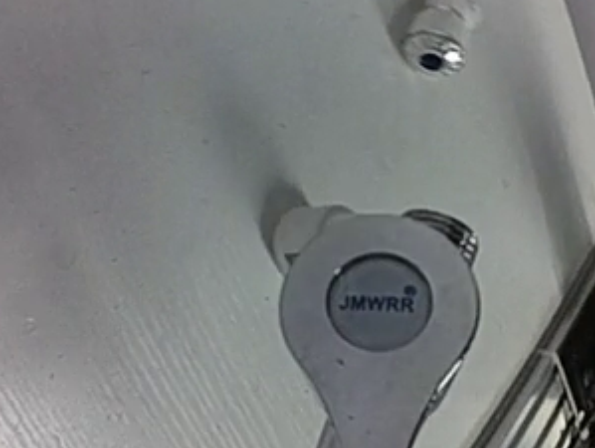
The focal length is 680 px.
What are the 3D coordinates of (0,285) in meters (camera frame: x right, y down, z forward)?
(-0.110, 0.024, 0.236)

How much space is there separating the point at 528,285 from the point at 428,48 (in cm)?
21.7

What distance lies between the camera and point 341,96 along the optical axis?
369mm

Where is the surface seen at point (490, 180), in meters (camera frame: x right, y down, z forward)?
(0.139, -0.031, 0.474)

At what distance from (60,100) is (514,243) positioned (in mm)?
357

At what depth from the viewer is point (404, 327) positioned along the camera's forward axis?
94mm

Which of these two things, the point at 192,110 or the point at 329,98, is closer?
the point at 192,110

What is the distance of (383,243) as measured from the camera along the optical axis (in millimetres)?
100

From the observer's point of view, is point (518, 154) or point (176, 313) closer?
point (176, 313)

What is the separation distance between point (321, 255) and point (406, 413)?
26mm

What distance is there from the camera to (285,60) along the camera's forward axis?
343mm

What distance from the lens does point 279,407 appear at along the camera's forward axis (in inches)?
12.81

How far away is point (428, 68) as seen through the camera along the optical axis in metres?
0.41

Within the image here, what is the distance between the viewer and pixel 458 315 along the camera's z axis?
9.4 centimetres

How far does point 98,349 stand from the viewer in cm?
26.2

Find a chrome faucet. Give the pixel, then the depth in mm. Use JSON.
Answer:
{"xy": [379, 305], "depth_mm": 96}

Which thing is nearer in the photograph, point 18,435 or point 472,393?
point 18,435

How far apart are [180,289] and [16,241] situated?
7.7cm
